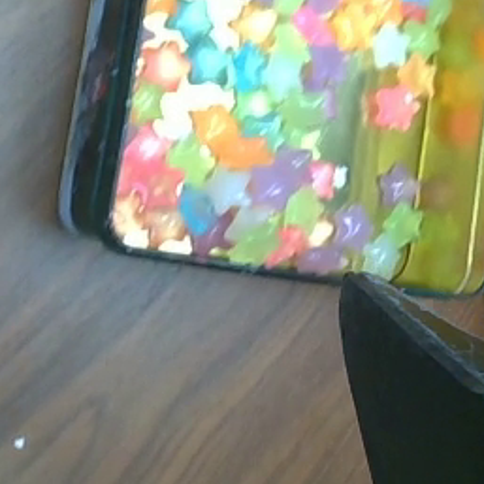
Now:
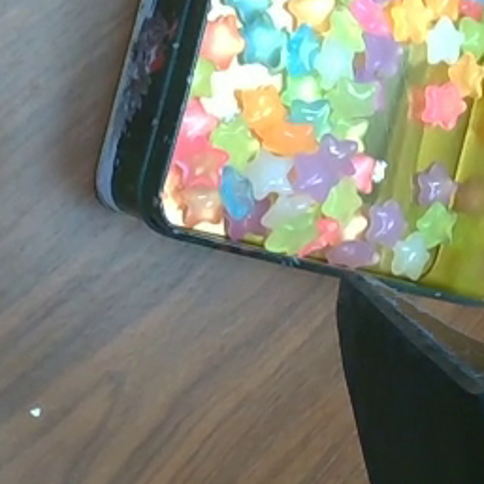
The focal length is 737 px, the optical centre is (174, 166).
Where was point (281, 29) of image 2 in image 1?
[226, 48]
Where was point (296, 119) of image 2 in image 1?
[250, 134]
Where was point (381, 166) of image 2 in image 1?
[341, 172]
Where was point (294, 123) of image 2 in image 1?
[248, 137]
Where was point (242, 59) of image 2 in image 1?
[190, 80]
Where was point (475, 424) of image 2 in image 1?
on the gripper
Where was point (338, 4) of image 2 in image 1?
[280, 19]
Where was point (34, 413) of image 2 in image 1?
[18, 444]
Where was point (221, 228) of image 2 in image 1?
[186, 245]
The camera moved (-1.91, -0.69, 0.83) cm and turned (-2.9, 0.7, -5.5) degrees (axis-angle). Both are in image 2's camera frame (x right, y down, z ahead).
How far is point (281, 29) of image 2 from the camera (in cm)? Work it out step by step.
In image 1: (226, 48)
Lens distortion: small
Corrected for the turn = (226, 48) rotated by (2.9, -0.7, 5.5) degrees = (230, 15)
Shift in x = 230 - 281 = -51 px
Pixels from centre = 230 - 174 = 56 px
Depth = (focal length * move right - pixels from centre * move ahead) / shift = (737 * (-1.91) - 56 * 0.83) / (-51) = (-1407.67 - 46.48) / (-51) = -1454.15 / (-51) = 28.5 cm
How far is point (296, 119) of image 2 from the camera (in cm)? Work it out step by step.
In image 1: (250, 134)
Lens distortion: small
Corrected for the turn = (250, 134) rotated by (2.9, -0.7, 5.5) degrees = (246, 104)
Shift in x = 246 - 296 = -50 px
Pixels from centre = 246 - 174 = 72 px
Depth = (focal length * move right - pixels from centre * move ahead) / shift = (737 * (-1.91) - 72 * 0.83) / (-50) = (-1407.67 - 59.76) / (-50) = -1467.43 / (-50) = 29.3 cm
